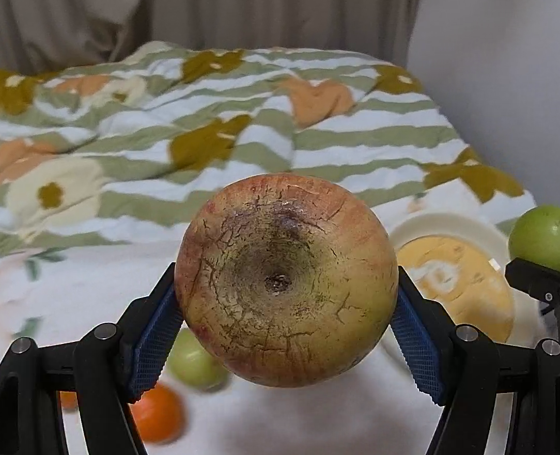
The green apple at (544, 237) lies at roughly 135 millimetres from the camera.
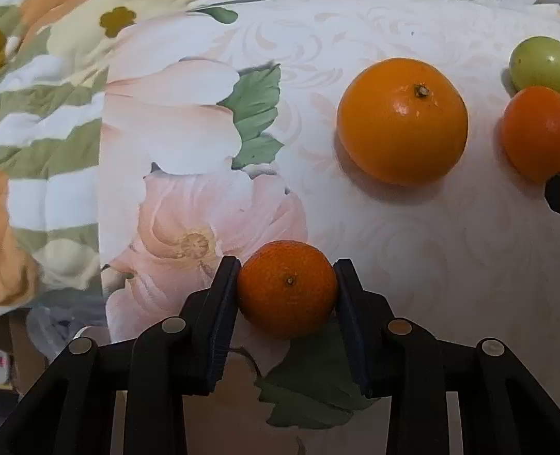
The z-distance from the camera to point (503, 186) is 145 millimetres.
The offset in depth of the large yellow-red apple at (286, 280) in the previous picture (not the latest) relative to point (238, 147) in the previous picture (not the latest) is -542 millimetres.
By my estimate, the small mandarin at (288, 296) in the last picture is 98 millimetres from the camera.
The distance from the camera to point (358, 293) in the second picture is 95 millimetres.
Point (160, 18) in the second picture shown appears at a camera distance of 180 millimetres.
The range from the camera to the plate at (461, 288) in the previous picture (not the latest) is 302 millimetres.
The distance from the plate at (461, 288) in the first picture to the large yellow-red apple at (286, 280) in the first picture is 296 millimetres.
